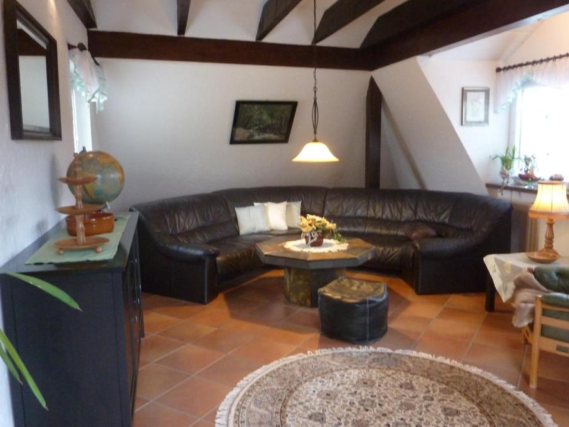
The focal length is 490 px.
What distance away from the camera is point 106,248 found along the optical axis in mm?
2484

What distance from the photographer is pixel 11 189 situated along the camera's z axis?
2.32 metres

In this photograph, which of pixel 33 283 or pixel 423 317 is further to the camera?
pixel 423 317

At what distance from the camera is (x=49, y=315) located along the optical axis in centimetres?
219

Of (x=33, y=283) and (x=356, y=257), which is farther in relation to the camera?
(x=356, y=257)

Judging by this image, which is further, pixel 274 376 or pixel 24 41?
pixel 274 376

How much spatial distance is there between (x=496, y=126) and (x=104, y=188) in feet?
14.6

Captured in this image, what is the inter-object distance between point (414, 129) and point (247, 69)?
7.26ft

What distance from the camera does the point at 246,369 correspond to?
332 centimetres

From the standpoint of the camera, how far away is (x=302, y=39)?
5.68m

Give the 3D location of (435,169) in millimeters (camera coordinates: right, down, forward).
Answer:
(1939, -568, 6276)

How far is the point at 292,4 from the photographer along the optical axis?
4.19 meters

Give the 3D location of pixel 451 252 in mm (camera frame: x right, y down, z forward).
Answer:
(1652, 386, 4828)

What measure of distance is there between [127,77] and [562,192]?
13.9 ft

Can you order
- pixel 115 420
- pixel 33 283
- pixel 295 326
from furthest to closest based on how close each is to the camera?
pixel 295 326
pixel 115 420
pixel 33 283

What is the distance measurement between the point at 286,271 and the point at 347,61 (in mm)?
2855

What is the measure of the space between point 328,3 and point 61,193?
333 centimetres

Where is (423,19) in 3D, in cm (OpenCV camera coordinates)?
(131, -183, 461)

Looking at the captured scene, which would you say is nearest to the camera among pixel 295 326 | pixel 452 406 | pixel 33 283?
pixel 33 283

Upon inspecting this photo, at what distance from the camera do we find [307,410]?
9.15 ft

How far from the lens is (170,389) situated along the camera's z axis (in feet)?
10.0

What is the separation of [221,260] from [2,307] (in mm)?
2756

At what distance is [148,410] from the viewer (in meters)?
2.83
